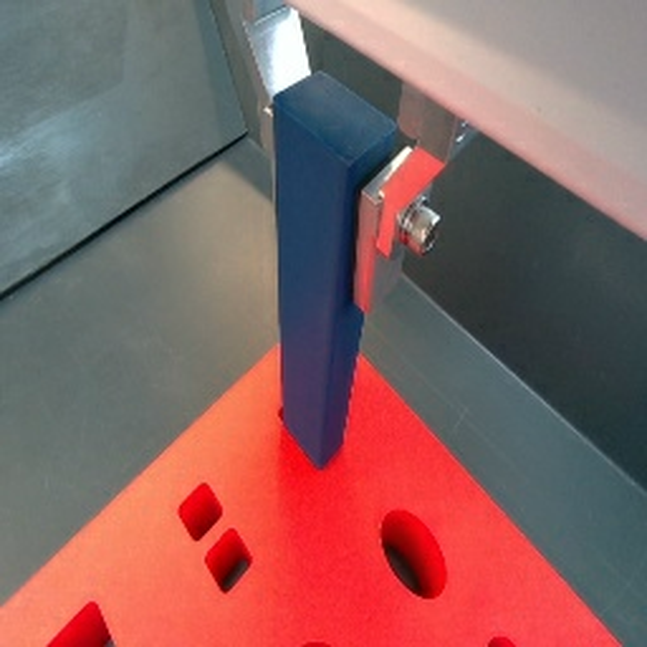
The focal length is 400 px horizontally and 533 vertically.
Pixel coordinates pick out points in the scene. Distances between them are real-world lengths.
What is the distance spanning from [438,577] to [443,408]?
0.359 ft

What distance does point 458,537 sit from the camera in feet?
0.677

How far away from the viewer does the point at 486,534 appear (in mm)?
207

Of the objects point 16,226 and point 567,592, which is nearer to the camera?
point 567,592

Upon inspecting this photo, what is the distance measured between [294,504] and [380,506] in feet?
0.152

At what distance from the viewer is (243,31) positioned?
117 millimetres

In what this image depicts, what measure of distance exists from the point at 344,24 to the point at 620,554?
0.301 m

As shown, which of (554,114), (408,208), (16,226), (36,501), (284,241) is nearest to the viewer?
(554,114)

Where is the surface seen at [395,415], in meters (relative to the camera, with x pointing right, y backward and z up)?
(0.048, -0.237, -0.042)

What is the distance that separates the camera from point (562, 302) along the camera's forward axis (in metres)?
0.274

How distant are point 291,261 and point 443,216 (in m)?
0.208

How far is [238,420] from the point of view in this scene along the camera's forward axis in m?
0.232

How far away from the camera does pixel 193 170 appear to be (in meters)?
0.410

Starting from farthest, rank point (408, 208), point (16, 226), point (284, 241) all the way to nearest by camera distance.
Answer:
point (16, 226)
point (284, 241)
point (408, 208)

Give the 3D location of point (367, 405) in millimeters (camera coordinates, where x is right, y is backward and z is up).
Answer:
(31, -240, -37)

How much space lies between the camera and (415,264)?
1.129 ft

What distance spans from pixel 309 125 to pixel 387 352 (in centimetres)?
22.4

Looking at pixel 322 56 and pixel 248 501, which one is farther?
pixel 322 56

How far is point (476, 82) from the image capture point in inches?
2.75

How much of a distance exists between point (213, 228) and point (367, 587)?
273 millimetres

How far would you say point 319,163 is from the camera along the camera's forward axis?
11.2 centimetres

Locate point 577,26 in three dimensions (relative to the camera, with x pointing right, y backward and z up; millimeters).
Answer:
(38, -57, 33)

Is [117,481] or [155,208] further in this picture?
[155,208]
